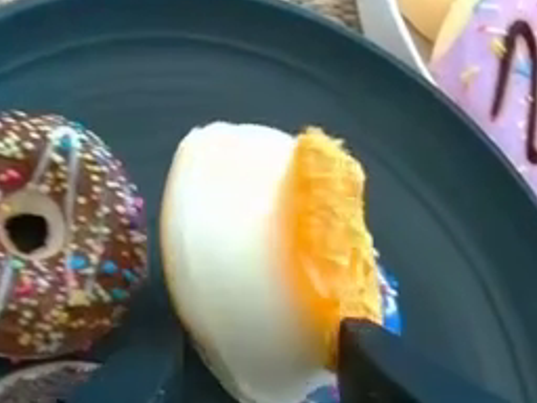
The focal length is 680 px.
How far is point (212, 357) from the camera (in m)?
0.116
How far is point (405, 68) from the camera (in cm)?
18.2
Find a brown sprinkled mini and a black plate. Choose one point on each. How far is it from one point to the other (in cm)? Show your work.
Brown sprinkled mini: at (19, 234), depth ≈ 12.7 cm
Black plate: at (152, 55), depth ≈ 15.8 cm
Difference in the image plane ≈ 4.8 cm
Depth difference = 15.8 - 12.7 = 3.1 cm
Straight-line distance = sqrt(difference in the image plane^2 + depth difference^2) = sqrt(4.8^2 + 3.1^2) = 5.7 cm
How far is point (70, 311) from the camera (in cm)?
12.3
